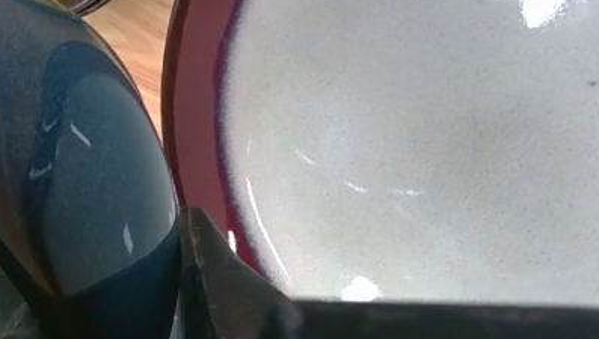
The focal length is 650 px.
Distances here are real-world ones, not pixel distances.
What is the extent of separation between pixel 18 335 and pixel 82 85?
0.136ft

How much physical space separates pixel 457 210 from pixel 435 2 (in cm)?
5.4

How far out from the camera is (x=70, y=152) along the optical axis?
0.087 metres

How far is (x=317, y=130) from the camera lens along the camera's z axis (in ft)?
0.631

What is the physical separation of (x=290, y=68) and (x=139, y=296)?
10.8 centimetres

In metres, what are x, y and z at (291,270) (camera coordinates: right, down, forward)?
(-0.003, 0.032, 0.213)

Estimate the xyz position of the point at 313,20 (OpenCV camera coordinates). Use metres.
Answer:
(0.003, -0.041, 0.182)

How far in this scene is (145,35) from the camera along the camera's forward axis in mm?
253

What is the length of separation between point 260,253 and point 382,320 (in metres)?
0.181

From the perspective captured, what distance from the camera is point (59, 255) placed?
0.081 m

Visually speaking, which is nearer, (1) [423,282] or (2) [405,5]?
(2) [405,5]

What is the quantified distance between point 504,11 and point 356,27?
3.6cm

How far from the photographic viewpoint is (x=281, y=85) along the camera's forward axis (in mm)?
193

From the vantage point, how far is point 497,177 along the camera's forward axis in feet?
0.567

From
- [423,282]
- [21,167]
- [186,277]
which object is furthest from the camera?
[423,282]

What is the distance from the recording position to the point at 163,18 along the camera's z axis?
0.246 meters

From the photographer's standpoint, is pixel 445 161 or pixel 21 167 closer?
pixel 21 167

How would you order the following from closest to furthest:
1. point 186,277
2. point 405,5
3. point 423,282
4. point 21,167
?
point 21,167 → point 186,277 → point 405,5 → point 423,282

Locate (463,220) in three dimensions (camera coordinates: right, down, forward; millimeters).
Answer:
(41, 13, 181)

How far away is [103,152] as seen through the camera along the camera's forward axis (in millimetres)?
94

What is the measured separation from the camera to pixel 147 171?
0.344 feet

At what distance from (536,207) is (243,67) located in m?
0.086

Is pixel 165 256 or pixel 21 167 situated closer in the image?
pixel 21 167
